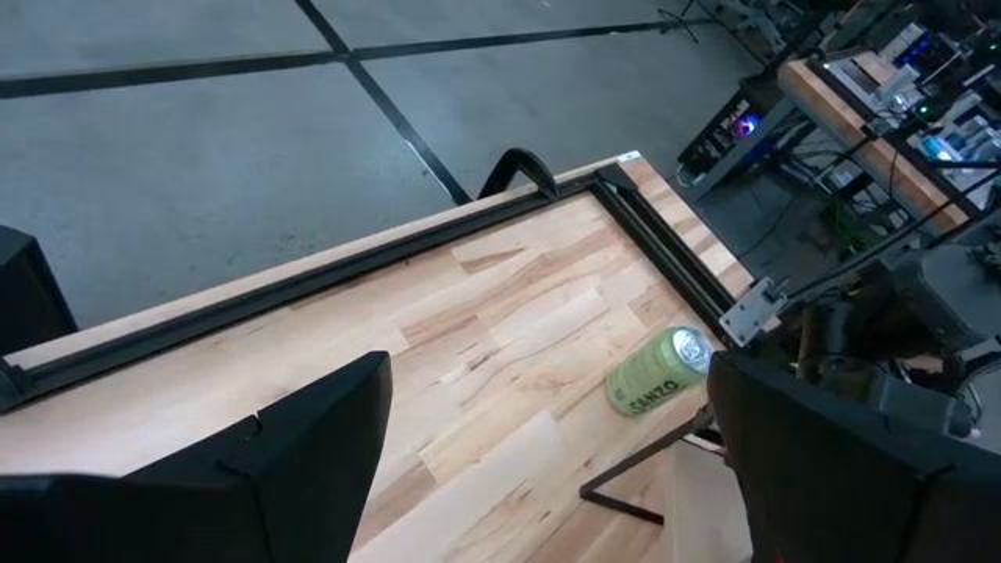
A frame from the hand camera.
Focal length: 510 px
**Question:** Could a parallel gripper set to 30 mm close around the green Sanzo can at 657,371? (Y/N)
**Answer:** N.

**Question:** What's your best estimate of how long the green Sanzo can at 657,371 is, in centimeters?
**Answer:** Estimated 13.4 cm.

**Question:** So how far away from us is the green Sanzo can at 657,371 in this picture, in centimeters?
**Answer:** Around 54.3 cm.

